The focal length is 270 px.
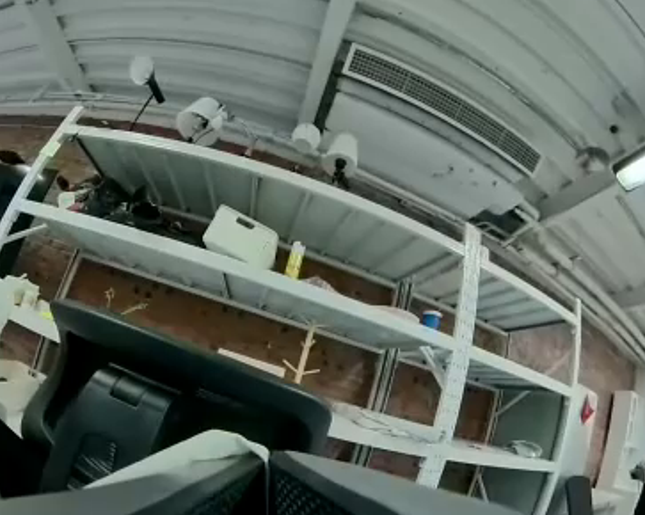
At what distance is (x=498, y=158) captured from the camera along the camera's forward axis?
60.80 inches

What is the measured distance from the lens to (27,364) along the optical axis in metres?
0.884

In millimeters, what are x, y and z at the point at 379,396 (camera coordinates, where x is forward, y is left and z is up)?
(1384, -345, -766)

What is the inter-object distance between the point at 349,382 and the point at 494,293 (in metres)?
0.964

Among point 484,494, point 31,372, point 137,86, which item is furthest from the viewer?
point 137,86

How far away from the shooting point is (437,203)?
1.939m

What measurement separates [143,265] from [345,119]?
53.80 inches

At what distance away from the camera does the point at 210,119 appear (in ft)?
3.683

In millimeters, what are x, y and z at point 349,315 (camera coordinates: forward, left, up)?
(948, -98, -202)

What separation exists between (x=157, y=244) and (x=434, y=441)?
3.904 feet

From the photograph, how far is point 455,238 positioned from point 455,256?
0.942m

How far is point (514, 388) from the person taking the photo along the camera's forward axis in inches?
60.36

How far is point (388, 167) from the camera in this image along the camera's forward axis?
179.1 cm

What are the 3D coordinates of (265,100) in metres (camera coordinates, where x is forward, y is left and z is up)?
(1.872, 0.369, 1.156)

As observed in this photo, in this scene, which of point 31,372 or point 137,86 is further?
point 137,86

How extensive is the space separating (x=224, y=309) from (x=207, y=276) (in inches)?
15.67

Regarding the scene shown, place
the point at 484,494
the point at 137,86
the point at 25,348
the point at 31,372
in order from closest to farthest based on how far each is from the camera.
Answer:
the point at 31,372 < the point at 25,348 < the point at 484,494 < the point at 137,86

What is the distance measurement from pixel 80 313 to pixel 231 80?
210.3 centimetres

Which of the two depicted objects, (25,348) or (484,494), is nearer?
(25,348)

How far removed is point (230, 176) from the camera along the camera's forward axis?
3.713ft

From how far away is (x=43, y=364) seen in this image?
910mm

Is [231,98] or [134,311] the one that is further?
[231,98]

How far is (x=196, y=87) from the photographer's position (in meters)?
1.811
